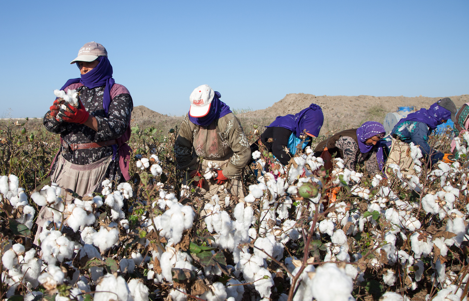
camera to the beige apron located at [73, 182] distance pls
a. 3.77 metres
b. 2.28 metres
b

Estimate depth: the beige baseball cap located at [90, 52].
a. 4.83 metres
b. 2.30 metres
b

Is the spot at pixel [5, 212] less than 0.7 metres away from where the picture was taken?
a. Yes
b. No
b

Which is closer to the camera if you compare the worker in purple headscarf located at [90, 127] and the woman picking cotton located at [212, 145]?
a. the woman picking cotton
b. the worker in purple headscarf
b

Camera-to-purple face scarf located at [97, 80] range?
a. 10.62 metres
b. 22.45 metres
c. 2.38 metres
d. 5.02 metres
c

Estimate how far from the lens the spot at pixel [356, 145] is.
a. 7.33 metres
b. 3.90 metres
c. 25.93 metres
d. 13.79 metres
b

